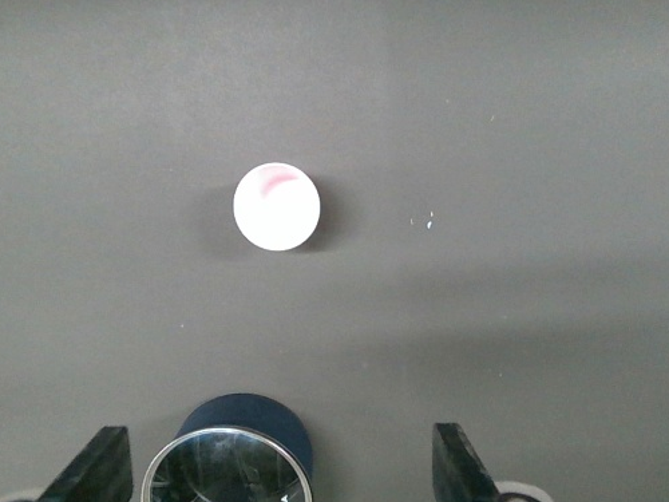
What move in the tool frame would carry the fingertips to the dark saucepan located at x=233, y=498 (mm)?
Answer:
It's 75mm left, 212mm down and 350mm forward.
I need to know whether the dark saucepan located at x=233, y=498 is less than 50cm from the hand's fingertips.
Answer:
yes
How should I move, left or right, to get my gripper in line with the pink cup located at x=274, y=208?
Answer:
From what I can see, left.
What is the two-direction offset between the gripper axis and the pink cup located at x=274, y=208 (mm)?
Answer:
Go 31mm left and 85mm up.
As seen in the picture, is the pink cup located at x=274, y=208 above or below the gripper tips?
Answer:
The pink cup located at x=274, y=208 appears above the gripper tips in the picture.
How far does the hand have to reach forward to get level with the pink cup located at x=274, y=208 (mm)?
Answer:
That'd be 357mm.
